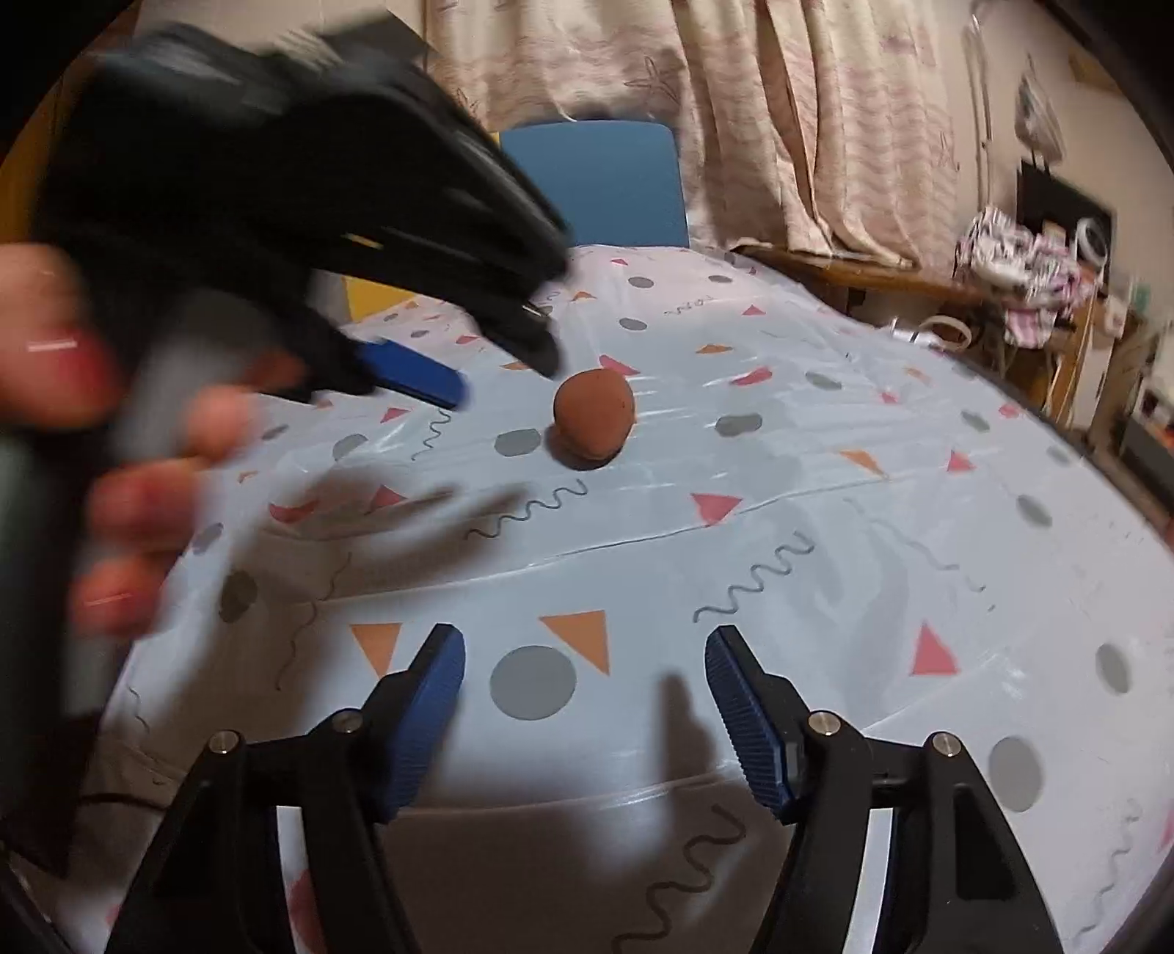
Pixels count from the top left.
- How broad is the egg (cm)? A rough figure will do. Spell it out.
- Five centimetres.
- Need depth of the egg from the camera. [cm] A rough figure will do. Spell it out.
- Twenty-five centimetres.
